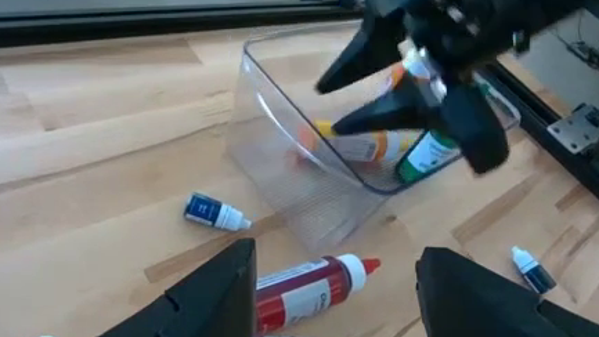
- the spot at column 433, row 195 depth estimate: 49.4 cm.
- closer to camera (the spot at column 349, row 184 vs the orange food coloring bottle at pixel column 365, row 148): The spot at column 349, row 184.
- Euclidean distance the large red bottle at pixel column 305, row 292 to the orange food coloring bottle at pixel column 365, row 148: 16.3 cm.
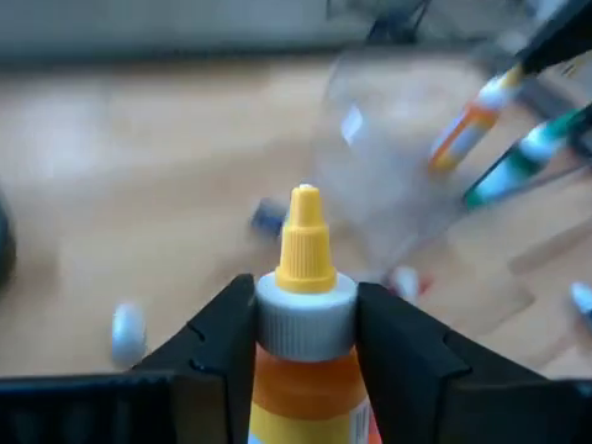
- the yellow nozzle at pixel column 306, row 254 depth estimate: 9.6 cm.
- closer to camera (the spot at column 300, row 204 vs the spot at column 411, row 267): The spot at column 300, row 204.
- Euclidean distance the spot at column 411, row 267 to the yellow nozzle at pixel column 306, row 254: 29.9 cm.
